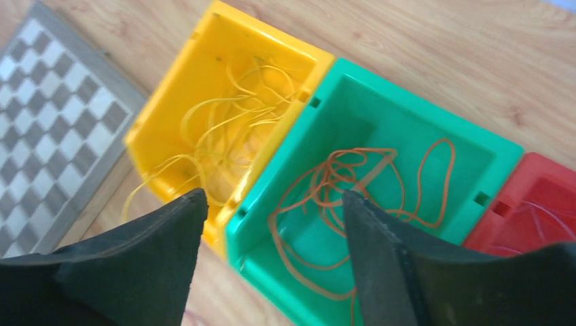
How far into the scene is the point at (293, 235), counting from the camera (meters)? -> 0.262
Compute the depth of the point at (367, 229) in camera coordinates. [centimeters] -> 10.7
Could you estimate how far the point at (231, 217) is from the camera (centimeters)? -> 20.0
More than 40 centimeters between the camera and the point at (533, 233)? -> No
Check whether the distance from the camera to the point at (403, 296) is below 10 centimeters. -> Yes
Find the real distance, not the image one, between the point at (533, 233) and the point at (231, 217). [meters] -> 0.215
